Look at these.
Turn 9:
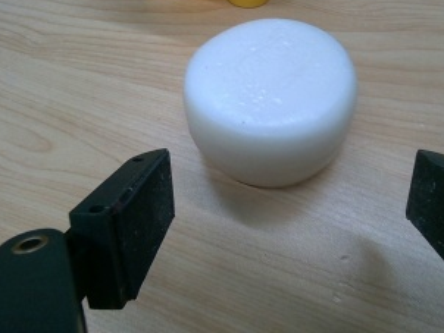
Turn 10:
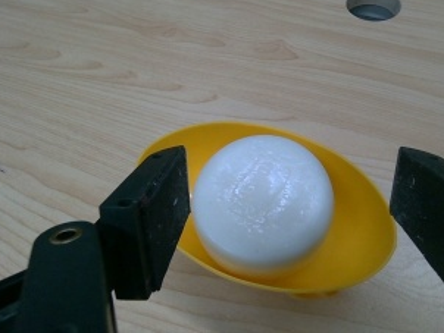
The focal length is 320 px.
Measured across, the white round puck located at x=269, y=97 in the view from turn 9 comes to 5.9 cm.
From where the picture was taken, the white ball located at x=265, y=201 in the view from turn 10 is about 13.8 cm away.
